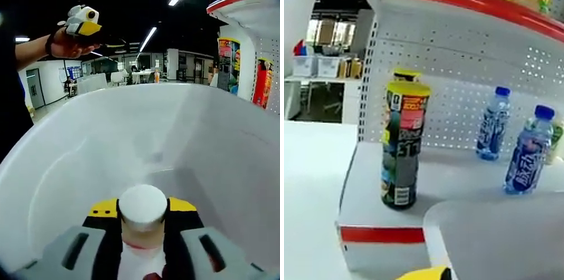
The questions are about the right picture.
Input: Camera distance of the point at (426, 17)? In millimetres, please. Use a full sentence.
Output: The point at (426, 17) appears at a camera distance of 576 mm.
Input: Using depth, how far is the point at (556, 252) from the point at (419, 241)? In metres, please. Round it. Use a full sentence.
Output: Between the point at (556, 252) and the point at (419, 241), the distance is 0.31 m.
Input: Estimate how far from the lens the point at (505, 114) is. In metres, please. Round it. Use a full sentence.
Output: Seen from the camera, the point at (505, 114) lies at a depth of 0.60 m.
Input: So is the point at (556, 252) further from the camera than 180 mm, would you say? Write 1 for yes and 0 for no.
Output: 1
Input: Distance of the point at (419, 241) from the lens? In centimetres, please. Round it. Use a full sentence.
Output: In this image, the depth of the point at (419, 241) is roughly 37 cm.
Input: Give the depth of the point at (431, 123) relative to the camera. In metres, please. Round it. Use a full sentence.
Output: Seen from the camera, the point at (431, 123) lies at a depth of 0.69 m.
